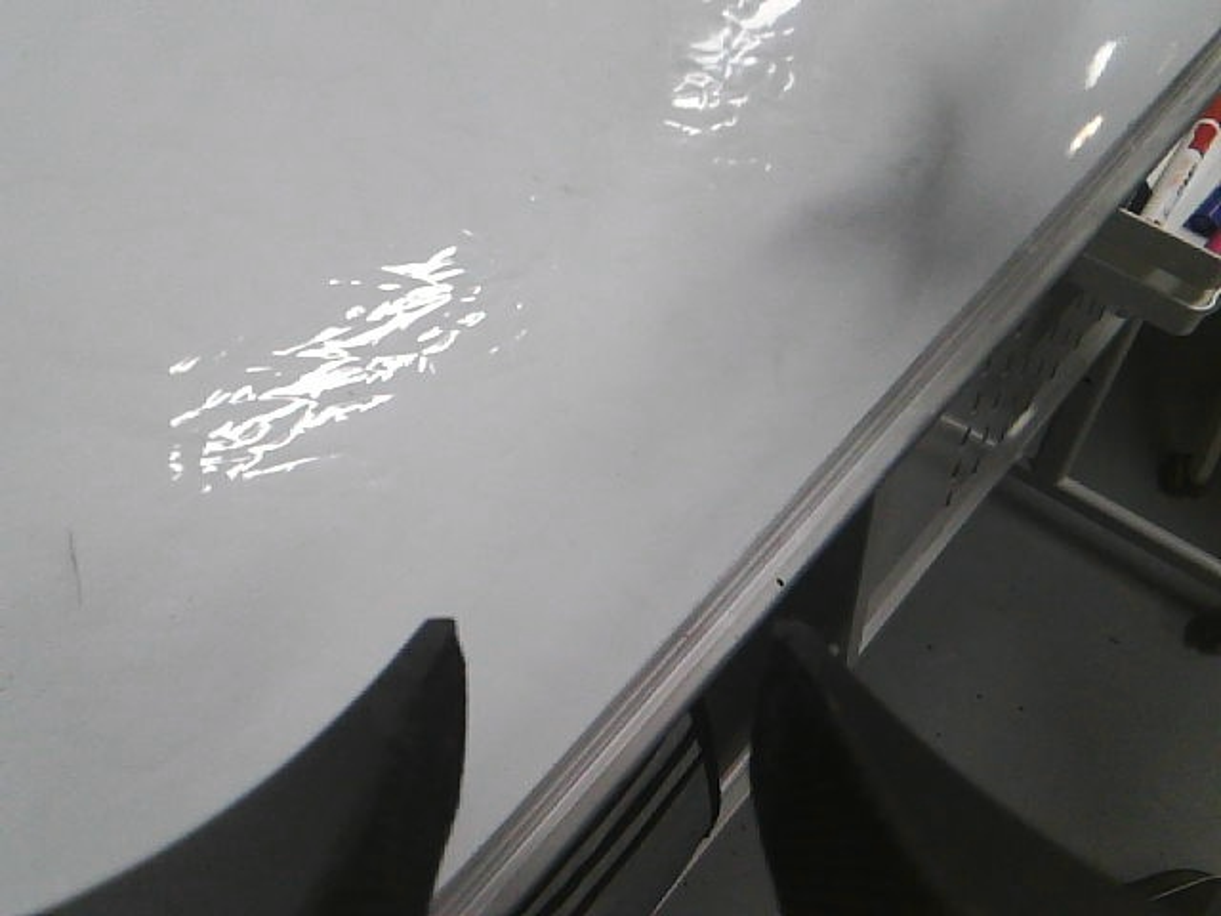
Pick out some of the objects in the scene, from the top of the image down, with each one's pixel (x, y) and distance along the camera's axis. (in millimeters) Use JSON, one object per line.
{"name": "red and white marker", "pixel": [1181, 166], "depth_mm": 555}
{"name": "gray metal tray", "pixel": [1136, 266], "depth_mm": 560}

